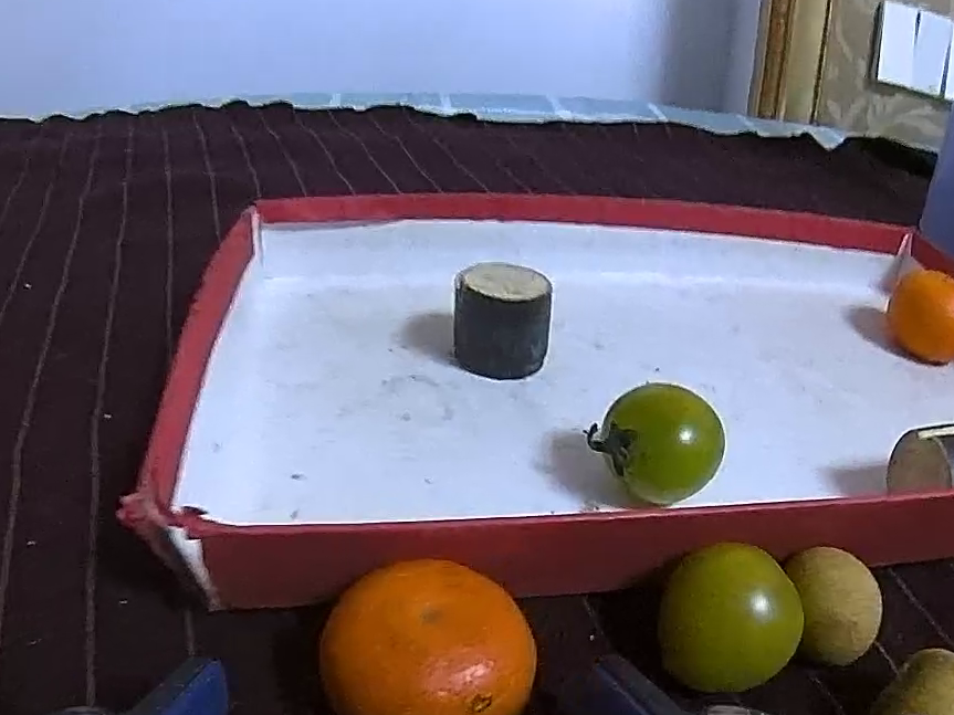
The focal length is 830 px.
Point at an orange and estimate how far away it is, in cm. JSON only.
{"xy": [425, 652], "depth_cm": 15.2}
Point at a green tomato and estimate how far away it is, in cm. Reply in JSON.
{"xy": [658, 438], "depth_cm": 21.1}
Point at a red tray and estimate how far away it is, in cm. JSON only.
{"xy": [320, 438], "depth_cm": 24.9}
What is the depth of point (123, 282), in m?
0.339
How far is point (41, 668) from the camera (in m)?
0.177
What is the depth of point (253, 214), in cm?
31.0
